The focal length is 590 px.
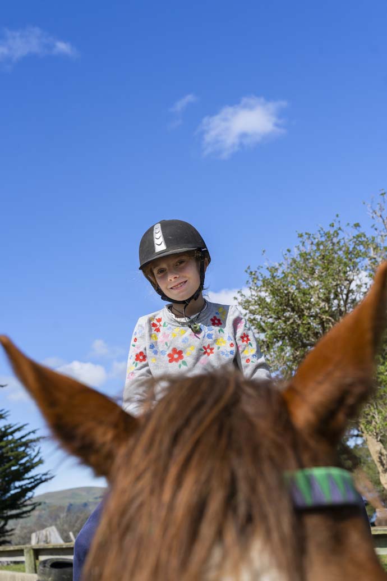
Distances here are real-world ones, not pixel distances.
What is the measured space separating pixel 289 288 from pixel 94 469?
21557 millimetres

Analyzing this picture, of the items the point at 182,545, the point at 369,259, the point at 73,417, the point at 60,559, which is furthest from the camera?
the point at 369,259

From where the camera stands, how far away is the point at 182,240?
10.7ft

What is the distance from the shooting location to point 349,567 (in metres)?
1.06

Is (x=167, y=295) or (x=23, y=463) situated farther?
(x=23, y=463)

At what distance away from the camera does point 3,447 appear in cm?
3191

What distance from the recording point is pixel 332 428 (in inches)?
49.3

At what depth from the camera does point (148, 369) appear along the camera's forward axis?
304 cm

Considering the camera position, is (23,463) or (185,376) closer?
(185,376)

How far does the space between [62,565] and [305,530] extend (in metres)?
7.19

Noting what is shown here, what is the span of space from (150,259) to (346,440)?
6.25 feet

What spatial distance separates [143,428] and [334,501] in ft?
1.36

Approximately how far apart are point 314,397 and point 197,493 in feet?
1.11

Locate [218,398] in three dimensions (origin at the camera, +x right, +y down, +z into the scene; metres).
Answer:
(0.05, 0.23, 1.24)

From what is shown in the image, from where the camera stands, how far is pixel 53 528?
2239 centimetres

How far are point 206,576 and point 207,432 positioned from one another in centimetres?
25

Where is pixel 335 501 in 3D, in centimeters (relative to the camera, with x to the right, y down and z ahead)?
(28, 41, 114)

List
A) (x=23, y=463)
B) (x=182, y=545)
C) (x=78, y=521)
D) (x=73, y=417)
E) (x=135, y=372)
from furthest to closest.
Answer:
(x=78, y=521), (x=23, y=463), (x=135, y=372), (x=73, y=417), (x=182, y=545)

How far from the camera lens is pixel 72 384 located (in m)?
1.30

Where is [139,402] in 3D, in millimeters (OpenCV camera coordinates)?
(-143, 296, 1550)

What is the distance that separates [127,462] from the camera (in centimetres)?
121

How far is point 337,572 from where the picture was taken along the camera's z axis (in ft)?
3.41

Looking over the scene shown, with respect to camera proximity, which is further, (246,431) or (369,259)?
(369,259)
